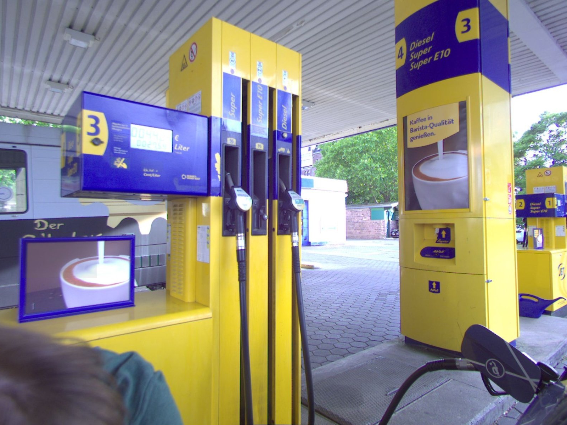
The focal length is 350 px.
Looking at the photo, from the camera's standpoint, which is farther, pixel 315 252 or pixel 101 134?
pixel 315 252

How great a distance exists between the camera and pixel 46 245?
4421 mm

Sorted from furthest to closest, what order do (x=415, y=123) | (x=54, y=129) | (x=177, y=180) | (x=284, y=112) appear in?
(x=54, y=129)
(x=415, y=123)
(x=284, y=112)
(x=177, y=180)

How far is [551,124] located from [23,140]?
27.5m

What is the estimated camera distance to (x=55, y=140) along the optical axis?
459 centimetres

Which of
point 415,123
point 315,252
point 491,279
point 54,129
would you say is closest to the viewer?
point 415,123

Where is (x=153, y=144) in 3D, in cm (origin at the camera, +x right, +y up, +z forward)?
(-47, 24, 127)

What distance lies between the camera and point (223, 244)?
2053 cm

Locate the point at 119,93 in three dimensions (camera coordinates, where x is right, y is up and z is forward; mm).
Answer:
(-570, 400, 1212)

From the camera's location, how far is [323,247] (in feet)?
72.7

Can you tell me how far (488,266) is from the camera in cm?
1312

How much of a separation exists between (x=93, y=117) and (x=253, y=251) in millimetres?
9497

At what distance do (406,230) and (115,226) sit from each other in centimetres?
386

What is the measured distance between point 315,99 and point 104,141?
1049 mm

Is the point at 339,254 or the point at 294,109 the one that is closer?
the point at 294,109

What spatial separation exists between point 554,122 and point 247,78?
2785cm

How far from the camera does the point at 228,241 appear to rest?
20806 mm

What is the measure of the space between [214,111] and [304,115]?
52 centimetres

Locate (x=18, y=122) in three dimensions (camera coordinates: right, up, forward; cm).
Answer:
(-333, 109, 436)

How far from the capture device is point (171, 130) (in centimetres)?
138

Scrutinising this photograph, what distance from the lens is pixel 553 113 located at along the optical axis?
75.3ft

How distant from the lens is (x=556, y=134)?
24452 mm

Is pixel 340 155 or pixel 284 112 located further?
pixel 340 155
